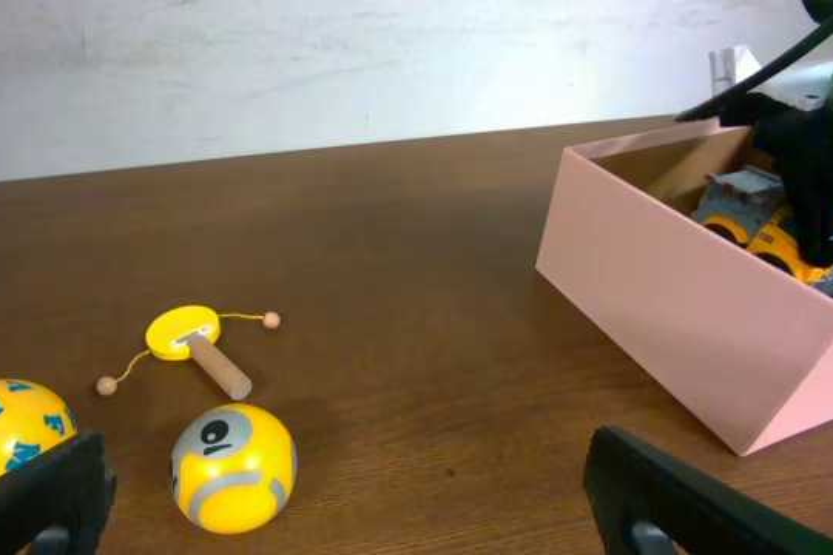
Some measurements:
[request] distance gripper fingertips→the yellow ball at (3, 421)?
[reply] Roughly 0.205 m.
